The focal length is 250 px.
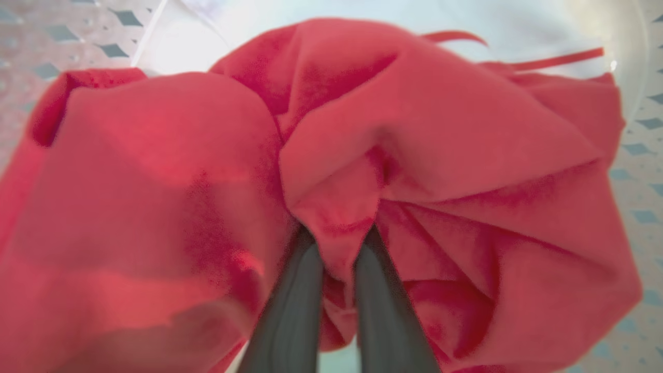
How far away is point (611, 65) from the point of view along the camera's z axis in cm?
11.2

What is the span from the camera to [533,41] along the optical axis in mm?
116

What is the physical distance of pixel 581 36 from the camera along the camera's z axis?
112mm

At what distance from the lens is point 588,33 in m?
0.111

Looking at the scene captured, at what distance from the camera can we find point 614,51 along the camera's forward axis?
0.109 m

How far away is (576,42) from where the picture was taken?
11.4 centimetres
